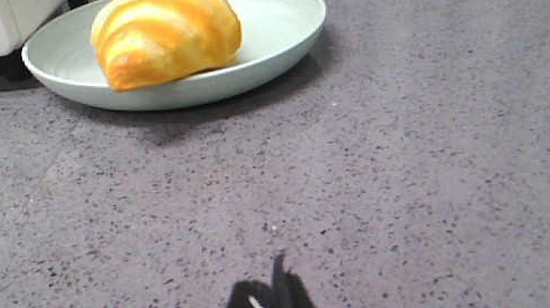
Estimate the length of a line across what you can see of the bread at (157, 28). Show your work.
True size ≈ 7.6 cm
Opposite edges: (95, 47), (230, 8)
Size in the image = √((230 − 95)² + (47 − 8)²) = 141 px
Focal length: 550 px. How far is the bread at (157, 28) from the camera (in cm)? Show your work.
Distance from the camera = focal length × true size / size in the image = 550 × 7.6 / 141 = 29.6 cm
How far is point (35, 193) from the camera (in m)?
0.262
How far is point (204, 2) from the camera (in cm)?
29.3
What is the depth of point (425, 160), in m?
0.249
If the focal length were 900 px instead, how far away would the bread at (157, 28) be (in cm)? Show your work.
Distance from the camera = focal length × true size / size in the image = 900 × 7.6 / 141 = 48.5 cm
